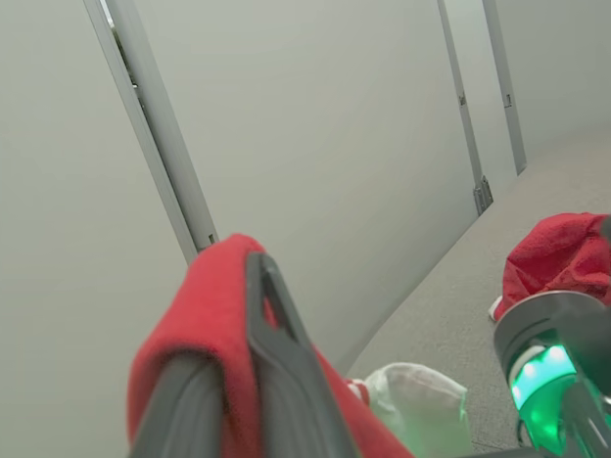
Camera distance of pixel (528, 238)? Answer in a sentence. The image puts pixel (528, 238) at a depth of 20.1 inches.
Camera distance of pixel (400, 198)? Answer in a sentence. The image puts pixel (400, 198) at a depth of 48.5 inches.
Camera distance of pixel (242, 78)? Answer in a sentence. The image puts pixel (242, 78) at a depth of 32.2 inches.
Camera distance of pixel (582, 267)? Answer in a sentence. The image puts pixel (582, 267) at a depth of 18.4 inches.
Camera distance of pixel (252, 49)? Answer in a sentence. The image puts pixel (252, 49) at a depth of 32.8 inches.
